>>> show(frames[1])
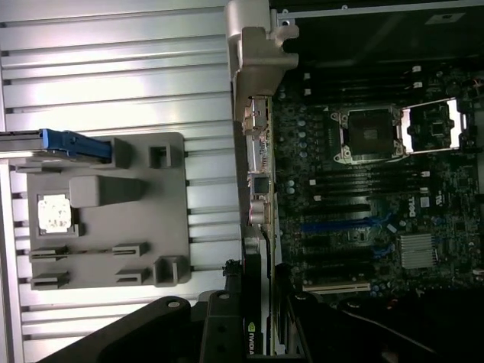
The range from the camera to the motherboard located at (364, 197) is 39.7 cm.
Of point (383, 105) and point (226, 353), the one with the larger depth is point (383, 105).
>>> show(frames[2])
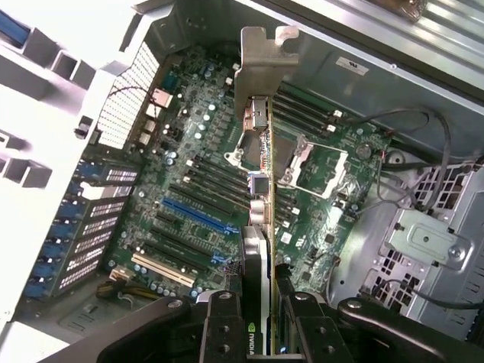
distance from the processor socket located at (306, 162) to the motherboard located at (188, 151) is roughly 15.4 cm
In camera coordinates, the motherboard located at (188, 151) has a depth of 39.6 cm.
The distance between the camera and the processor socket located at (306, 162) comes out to 39.1 cm.
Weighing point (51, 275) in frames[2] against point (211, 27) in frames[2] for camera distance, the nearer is point (51, 275) in frames[2].
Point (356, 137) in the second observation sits 40.0 cm from the camera.
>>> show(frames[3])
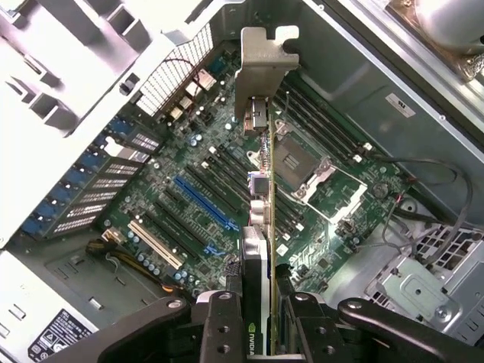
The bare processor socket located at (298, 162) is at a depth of 39.7 cm.
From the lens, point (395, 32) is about 42.9 cm away.
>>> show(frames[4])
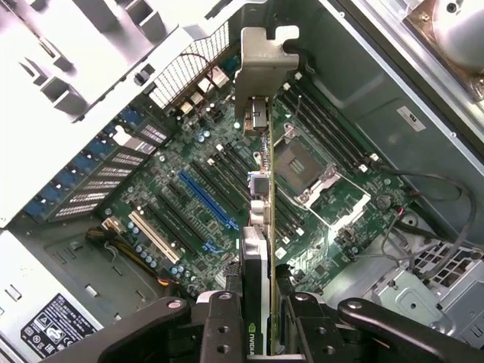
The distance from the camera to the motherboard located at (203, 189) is 39.5 cm.
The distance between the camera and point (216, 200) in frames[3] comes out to 39.5 cm.
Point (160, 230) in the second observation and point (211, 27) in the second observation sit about 25.5 cm from each other.
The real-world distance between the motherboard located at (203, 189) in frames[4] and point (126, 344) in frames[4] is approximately 31.4 cm.
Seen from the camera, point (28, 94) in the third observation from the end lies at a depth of 38.6 cm.
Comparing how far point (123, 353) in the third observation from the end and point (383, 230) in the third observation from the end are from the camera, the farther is point (383, 230) in the third observation from the end.
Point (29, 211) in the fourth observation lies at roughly 27.5 cm from the camera.
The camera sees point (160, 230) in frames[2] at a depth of 39.3 cm.
